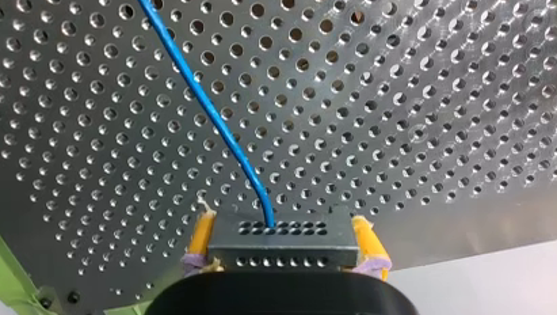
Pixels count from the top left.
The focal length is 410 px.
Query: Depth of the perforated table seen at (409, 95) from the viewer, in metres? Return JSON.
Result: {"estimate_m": 0.287}
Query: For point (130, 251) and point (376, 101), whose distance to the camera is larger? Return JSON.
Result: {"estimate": "point (130, 251)"}
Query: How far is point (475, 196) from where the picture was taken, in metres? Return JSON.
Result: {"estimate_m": 0.325}
